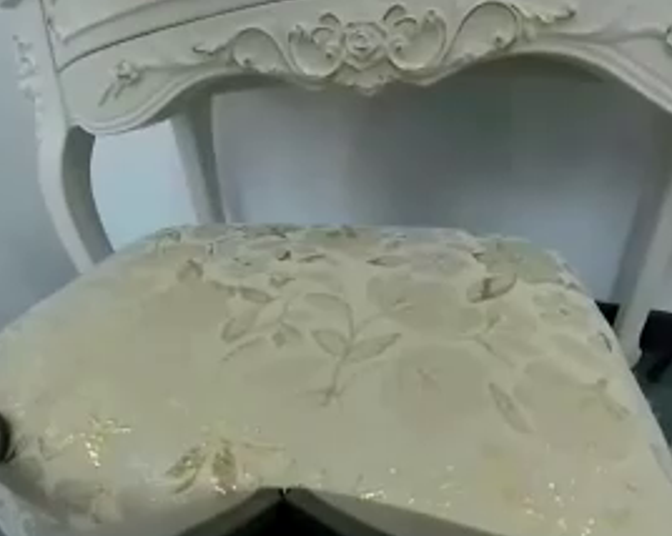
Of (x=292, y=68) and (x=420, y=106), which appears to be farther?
(x=420, y=106)

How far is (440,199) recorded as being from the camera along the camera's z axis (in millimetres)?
814

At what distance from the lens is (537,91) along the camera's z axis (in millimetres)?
659

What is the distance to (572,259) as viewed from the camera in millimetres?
777

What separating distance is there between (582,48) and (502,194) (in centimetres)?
51.4

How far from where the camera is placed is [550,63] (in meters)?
0.309

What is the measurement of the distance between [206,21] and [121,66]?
5.05 inches

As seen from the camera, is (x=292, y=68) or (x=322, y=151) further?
(x=322, y=151)

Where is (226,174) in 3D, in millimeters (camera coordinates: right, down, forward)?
(-278, -248, 940)

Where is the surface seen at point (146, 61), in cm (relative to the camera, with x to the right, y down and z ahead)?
(-21.2, -24.7, 37.9)

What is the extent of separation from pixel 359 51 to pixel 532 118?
50.6 cm

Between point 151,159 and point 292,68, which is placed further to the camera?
point 151,159

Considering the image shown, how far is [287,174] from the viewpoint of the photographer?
0.896 m

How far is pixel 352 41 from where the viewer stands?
0.332m

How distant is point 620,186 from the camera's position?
681 millimetres

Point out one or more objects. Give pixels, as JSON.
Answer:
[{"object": "stool", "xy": [352, 341]}]

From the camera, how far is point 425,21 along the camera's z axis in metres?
0.307

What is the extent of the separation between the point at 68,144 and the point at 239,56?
318 millimetres
